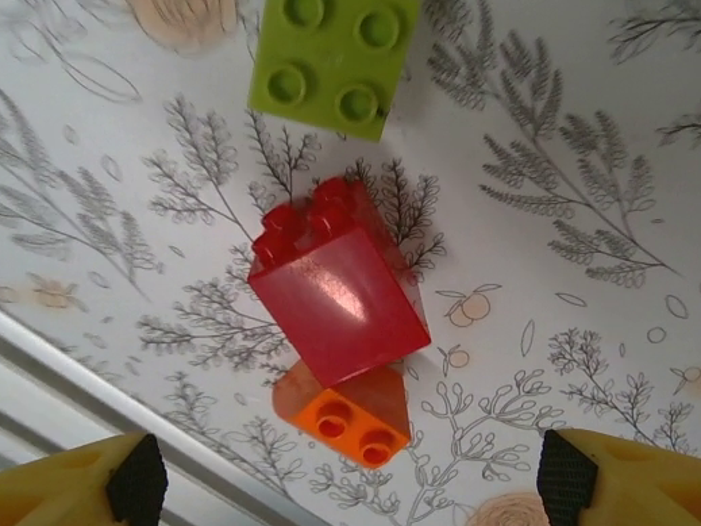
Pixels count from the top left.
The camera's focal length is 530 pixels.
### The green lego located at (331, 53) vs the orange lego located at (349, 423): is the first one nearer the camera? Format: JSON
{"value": true}

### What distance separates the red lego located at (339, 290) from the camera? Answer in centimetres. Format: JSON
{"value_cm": 12.5}

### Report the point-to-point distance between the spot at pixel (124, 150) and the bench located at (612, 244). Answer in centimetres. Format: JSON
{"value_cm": 14.1}

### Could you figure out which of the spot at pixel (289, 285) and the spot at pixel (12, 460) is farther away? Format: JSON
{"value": "spot at pixel (12, 460)"}

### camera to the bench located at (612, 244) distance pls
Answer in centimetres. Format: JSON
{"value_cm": 15.5}

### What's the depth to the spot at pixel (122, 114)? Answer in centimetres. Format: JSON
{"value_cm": 13.7}

